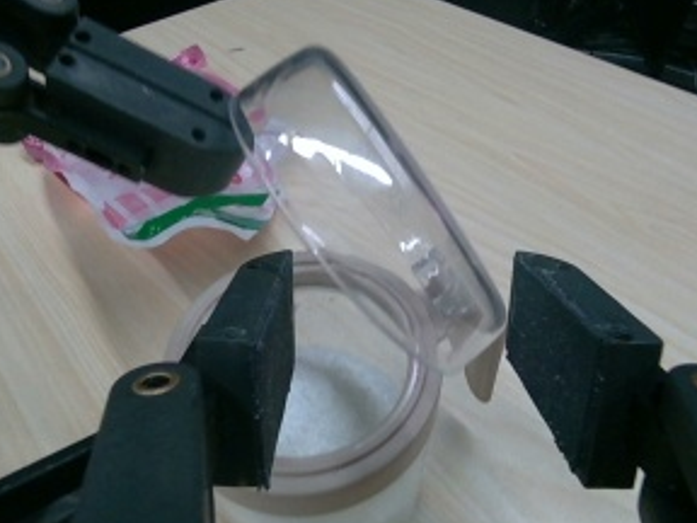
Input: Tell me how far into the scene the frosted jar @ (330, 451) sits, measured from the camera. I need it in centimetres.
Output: I'd say 13.1cm.
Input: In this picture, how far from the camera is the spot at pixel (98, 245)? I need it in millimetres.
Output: About 312mm.
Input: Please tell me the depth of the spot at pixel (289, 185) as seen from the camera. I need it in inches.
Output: 4.3in or so.
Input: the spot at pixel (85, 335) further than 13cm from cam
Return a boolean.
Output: True
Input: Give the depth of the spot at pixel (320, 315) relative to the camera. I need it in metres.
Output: Its depth is about 0.171m.
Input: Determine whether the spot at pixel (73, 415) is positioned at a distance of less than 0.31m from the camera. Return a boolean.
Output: True
